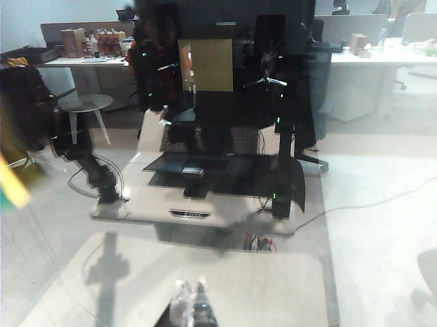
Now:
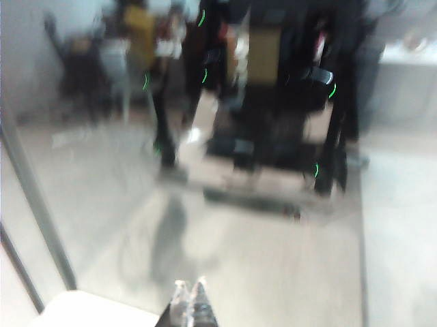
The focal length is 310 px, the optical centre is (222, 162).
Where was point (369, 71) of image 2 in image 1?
[320, 74]
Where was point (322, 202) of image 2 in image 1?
[282, 223]
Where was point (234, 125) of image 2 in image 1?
[184, 143]
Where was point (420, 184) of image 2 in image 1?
[379, 182]
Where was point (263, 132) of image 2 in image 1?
[216, 149]
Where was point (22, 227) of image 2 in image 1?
out of view
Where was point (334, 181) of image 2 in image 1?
[292, 201]
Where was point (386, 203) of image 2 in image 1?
[348, 206]
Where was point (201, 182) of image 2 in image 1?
[147, 215]
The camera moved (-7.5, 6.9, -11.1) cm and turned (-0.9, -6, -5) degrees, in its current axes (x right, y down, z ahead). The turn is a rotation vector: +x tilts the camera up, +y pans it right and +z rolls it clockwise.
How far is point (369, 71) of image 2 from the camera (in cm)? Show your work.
Same point in image 1: (320, 74)
Lens distortion: small
With the camera's turn undone = (320, 74) rotated by (0.9, 6, 5) degrees = (366, 76)
Disparity in y = 76 - 71 = 5 px, too small to triangulate
Depth by eye ≈ 257.7 cm
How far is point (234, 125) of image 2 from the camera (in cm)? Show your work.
Same point in image 1: (184, 143)
Lens distortion: small
With the camera's turn undone = (184, 143) rotated by (0.9, 6, 5) degrees = (219, 136)
Disparity in x = 219 - 234 = -15 px
Pixels from centre = 219 - 222 = -3 px
Depth = (focal length · move right - pixels from centre · move ahead) / disparity = (310 · (-7.5) - (-3) · (-11.1)) / (-15) = (-2325 - 33.3) / (-15) = -2358.3 / (-15) = 157.2 cm
